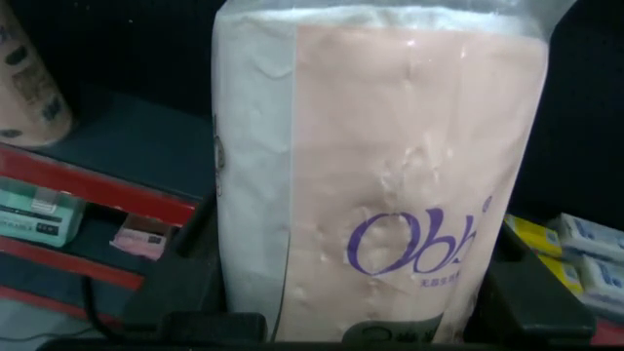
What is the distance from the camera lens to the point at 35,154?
393 mm

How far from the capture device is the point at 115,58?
45.7 centimetres

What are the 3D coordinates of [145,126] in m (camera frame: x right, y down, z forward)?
(-0.236, -0.070, 0.455)

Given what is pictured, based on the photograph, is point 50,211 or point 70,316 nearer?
point 50,211

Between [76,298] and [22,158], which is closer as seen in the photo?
[22,158]

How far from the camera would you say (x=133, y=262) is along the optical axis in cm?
73.4

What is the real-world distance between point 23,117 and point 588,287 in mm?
697

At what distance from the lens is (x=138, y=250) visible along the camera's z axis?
75.4 cm

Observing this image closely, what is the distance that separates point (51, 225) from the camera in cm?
68.5

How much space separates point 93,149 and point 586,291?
2.129 ft

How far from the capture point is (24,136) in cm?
38.0

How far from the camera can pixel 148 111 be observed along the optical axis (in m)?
0.470

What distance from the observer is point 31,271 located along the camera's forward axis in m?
0.967

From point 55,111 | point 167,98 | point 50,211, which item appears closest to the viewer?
point 55,111

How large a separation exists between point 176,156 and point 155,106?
10.0cm

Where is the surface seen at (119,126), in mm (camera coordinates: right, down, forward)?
(-268, -69, 445)

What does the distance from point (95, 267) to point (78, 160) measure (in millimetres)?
418

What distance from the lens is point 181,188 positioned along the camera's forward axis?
0.411 m

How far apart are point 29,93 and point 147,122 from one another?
13.4cm

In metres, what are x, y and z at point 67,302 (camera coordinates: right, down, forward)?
(-0.727, 0.380, 0.950)

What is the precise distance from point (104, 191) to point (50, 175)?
0.070 metres

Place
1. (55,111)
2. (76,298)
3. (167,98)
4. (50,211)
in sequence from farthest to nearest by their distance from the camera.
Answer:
1. (76,298)
2. (50,211)
3. (167,98)
4. (55,111)

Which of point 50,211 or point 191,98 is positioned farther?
point 50,211
